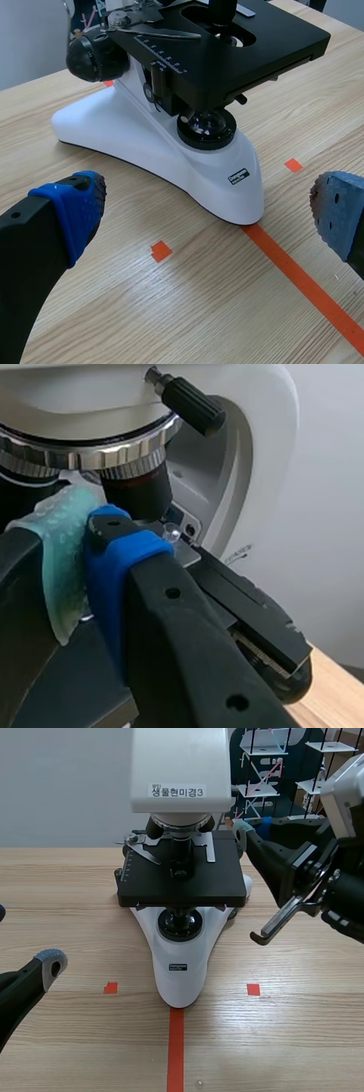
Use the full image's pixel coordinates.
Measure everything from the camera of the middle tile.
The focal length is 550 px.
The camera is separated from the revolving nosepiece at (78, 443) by 6 inches.
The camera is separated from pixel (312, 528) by 53 inches.
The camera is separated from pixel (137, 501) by 7 inches.
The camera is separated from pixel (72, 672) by 6 inches.
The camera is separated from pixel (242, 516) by 10 inches.
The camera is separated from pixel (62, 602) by 5 inches.
